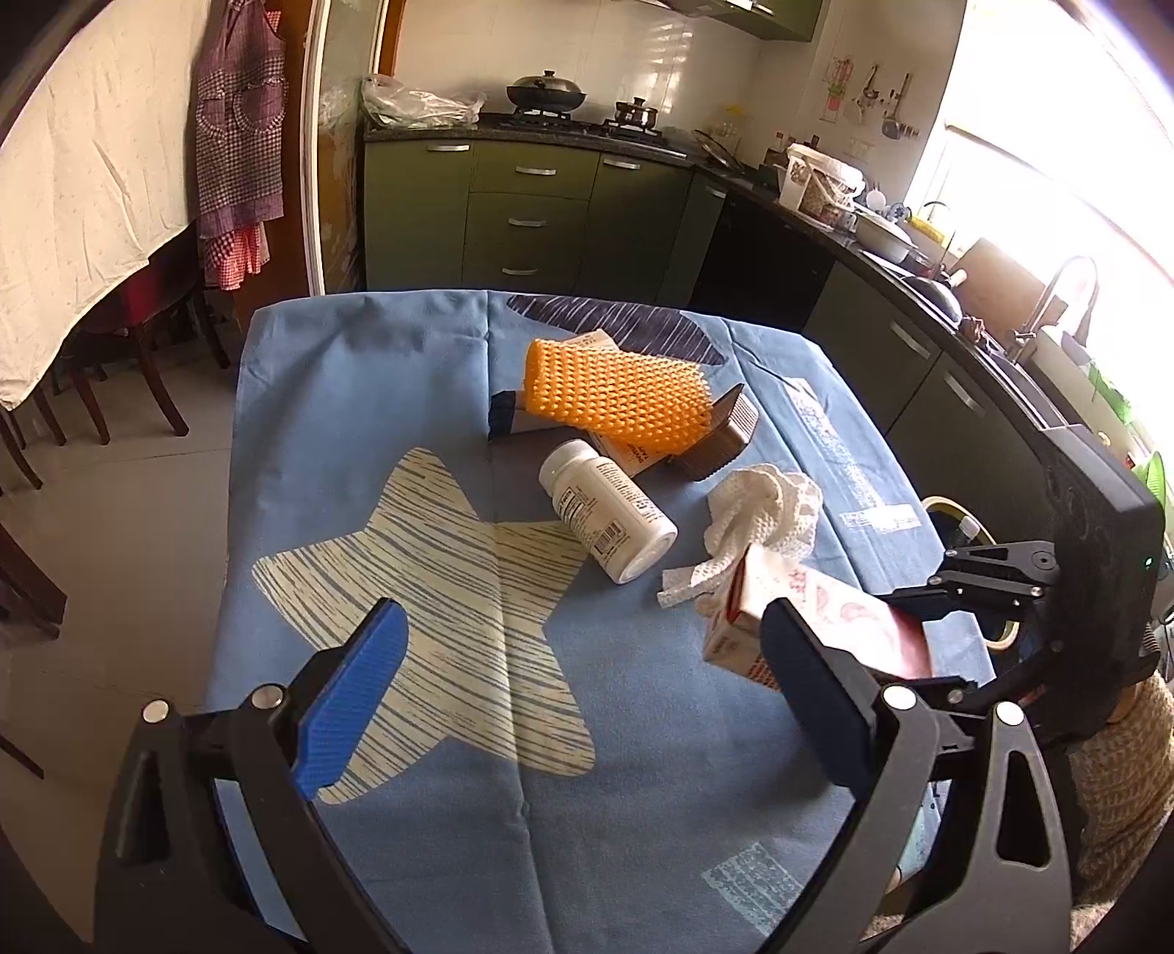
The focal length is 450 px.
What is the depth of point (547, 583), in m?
0.259
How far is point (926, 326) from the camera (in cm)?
72.2
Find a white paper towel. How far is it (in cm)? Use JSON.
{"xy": [764, 505], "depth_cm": 27.2}
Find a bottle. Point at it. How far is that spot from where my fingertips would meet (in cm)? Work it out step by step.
Where the fingertips would meet: at (581, 598), depth ≈ 13.1 cm
Bottle: at (613, 518), depth ≈ 24.6 cm
Ahead = object depth - fingertip depth = 24.6 - 13.1 = 11.5 cm
Right of the fingertips ≈ 1.7 cm
Down from the fingertips ≈ -1.4 cm
Total distance = sqrt(ahead^2 + right^2 + down^2) = sqrt(11.5^2 + 1.7^2 + (-1.4)^2) = 11.7 cm
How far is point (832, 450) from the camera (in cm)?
40.4
